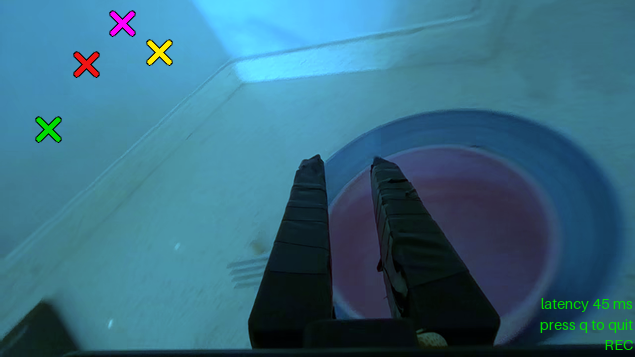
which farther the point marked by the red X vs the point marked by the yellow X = point marked by the yellow X
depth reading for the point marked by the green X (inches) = 17.2
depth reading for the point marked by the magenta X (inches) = 19.1
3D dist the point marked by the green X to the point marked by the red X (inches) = 4.1
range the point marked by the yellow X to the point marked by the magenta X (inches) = 2.5
